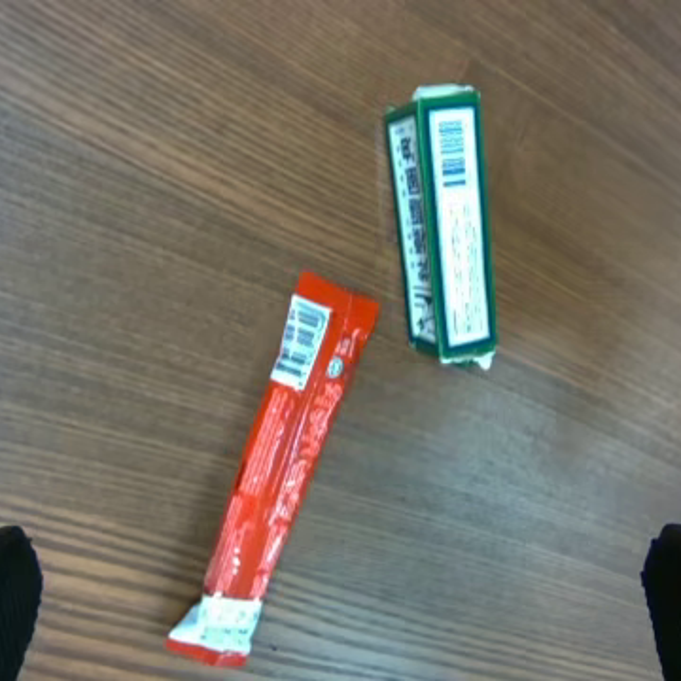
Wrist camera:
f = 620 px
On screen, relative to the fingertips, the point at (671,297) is higher.
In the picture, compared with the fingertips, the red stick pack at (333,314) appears higher.
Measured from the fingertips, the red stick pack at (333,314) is 6 inches away.
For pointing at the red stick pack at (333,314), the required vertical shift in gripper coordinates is down.
